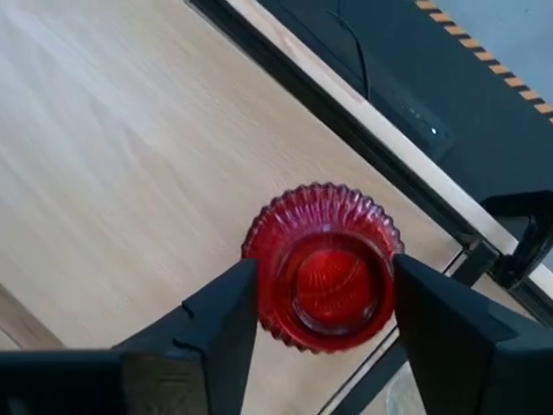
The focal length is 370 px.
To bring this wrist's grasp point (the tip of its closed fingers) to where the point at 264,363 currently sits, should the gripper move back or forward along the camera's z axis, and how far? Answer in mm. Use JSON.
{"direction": "forward", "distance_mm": 104}

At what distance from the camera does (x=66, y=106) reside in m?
0.226

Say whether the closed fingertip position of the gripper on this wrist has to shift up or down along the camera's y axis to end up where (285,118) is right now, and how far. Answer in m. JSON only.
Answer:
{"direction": "up", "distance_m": 0.071}

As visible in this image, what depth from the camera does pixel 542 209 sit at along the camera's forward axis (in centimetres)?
32.3

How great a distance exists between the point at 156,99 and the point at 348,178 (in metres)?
0.122

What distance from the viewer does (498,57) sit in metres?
1.174

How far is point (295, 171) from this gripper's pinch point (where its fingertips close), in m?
0.115

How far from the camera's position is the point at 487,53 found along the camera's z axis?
1.166 metres

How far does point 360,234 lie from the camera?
0.107 meters

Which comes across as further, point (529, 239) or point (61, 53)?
point (529, 239)

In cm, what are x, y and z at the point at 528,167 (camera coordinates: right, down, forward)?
(78.8, -12.4, 112.9)

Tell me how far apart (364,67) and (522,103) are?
74.2 cm

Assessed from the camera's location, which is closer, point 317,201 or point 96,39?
point 317,201

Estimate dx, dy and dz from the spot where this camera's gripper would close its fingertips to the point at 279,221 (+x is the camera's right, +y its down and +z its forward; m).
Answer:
(-0.014, -0.014, 0.002)

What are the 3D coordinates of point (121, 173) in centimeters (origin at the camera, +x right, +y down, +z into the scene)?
(-9.1, -2.0, 22.3)

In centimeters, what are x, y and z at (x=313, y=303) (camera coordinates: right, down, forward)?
(1.1, 2.8, 10.8)

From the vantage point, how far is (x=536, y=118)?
1138mm

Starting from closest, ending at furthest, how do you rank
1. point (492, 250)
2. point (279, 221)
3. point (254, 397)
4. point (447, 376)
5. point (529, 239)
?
point (447, 376) < point (279, 221) < point (492, 250) < point (254, 397) < point (529, 239)

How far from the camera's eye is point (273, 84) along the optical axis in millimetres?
219

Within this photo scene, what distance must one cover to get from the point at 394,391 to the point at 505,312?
1.075ft

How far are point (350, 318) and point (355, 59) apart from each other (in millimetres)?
714

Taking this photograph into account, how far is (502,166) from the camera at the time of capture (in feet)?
3.716

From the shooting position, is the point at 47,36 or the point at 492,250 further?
the point at 47,36

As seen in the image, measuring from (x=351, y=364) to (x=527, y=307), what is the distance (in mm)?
233

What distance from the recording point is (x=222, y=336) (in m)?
0.068

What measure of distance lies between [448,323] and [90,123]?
0.730 ft

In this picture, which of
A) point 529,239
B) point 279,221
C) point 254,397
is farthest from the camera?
point 529,239
